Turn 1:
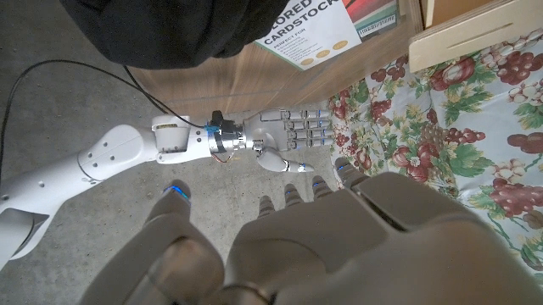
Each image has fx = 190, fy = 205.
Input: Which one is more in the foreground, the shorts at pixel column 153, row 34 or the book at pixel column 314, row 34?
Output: the shorts
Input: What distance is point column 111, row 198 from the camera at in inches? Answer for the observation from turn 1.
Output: 26.8 in
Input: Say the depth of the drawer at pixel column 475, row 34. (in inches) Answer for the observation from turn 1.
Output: 9.2 in
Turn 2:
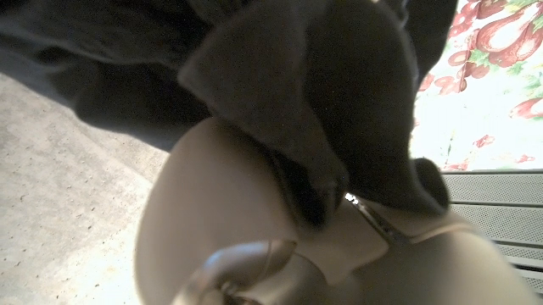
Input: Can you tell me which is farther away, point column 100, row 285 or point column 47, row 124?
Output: point column 100, row 285
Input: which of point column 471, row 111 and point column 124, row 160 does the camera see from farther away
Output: point column 124, row 160
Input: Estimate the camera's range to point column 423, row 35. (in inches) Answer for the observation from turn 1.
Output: 8.7 in
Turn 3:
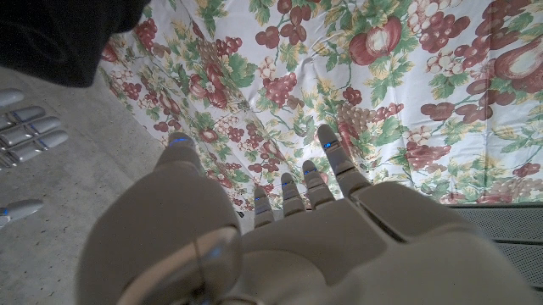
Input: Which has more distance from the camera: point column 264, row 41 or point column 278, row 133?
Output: point column 278, row 133
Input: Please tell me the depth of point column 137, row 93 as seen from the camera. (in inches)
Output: 27.9 in
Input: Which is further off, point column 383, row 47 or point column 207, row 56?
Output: point column 207, row 56
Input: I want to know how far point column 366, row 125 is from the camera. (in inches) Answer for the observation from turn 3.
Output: 18.4 in
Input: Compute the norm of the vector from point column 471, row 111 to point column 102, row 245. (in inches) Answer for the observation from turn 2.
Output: 44.6 in
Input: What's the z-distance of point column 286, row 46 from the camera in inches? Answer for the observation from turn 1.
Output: 14.9 in
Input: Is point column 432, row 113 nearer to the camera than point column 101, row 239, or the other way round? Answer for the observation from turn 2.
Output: point column 432, row 113
